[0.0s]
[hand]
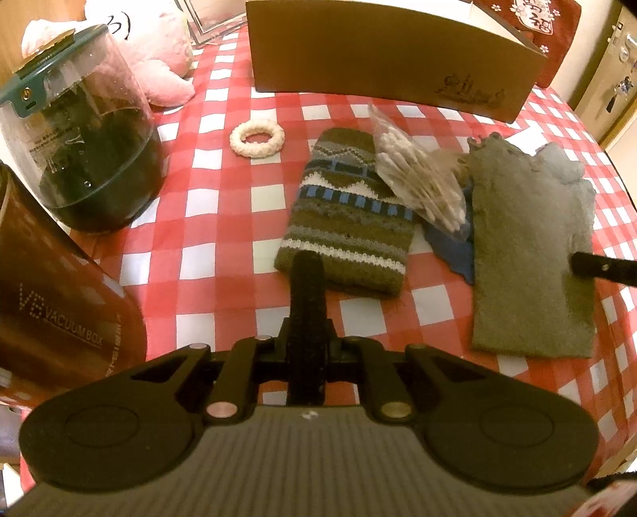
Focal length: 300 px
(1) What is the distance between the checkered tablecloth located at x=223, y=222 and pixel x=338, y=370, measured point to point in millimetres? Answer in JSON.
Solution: {"estimate_mm": 165}
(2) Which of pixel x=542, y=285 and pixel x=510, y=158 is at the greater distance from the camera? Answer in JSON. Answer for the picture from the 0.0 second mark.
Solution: {"estimate": "pixel x=510, y=158"}
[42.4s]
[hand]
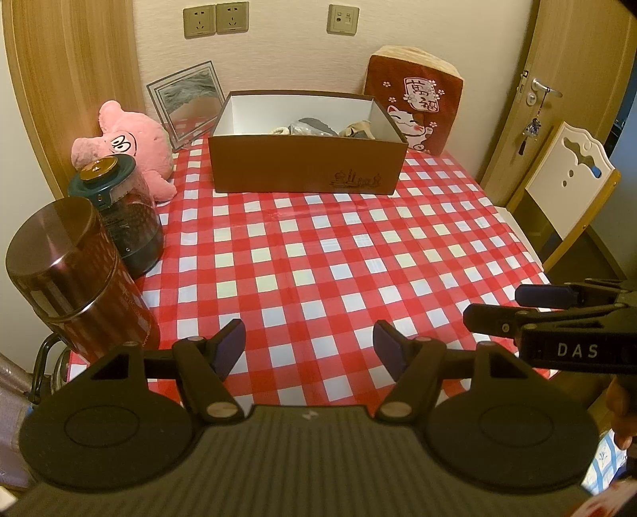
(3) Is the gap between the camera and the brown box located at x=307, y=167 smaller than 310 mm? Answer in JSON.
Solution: {"estimate": false}
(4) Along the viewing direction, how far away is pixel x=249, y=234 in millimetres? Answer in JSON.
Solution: {"estimate_mm": 460}
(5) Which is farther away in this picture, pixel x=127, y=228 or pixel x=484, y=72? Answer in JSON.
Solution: {"estimate": "pixel x=484, y=72"}
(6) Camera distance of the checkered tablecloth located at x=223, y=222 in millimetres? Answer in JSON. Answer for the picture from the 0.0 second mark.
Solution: {"estimate_mm": 223}
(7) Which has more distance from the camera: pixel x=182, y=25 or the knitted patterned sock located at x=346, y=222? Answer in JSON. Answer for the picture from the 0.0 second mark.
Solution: {"estimate": "pixel x=182, y=25"}
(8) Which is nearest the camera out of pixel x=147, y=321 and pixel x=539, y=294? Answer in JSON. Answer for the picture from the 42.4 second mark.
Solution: {"estimate": "pixel x=539, y=294"}
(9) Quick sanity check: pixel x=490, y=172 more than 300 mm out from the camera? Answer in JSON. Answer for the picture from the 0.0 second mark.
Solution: {"estimate": false}
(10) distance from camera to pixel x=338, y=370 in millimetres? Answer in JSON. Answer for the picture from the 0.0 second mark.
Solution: {"estimate_mm": 90}
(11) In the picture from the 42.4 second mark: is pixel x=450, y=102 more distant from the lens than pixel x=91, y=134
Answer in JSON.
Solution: {"estimate": true}
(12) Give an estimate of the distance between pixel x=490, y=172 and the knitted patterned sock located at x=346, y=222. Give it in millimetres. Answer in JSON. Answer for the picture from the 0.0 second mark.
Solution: {"estimate_mm": 131}
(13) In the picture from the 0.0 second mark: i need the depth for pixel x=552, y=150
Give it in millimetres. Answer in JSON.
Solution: {"estimate_mm": 260}
